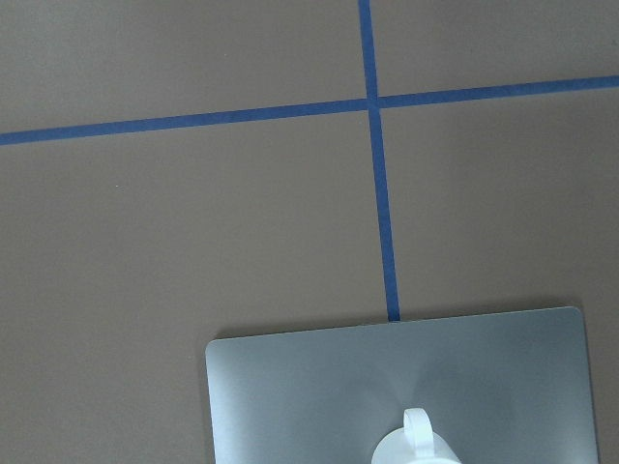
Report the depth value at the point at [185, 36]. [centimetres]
37.2 cm
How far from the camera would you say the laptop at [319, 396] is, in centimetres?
35.5 cm
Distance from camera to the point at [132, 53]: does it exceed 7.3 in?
Yes
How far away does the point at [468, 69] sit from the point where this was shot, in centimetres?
36.5 cm
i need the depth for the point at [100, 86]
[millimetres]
374 mm
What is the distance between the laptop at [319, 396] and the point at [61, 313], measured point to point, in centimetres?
22.3 cm
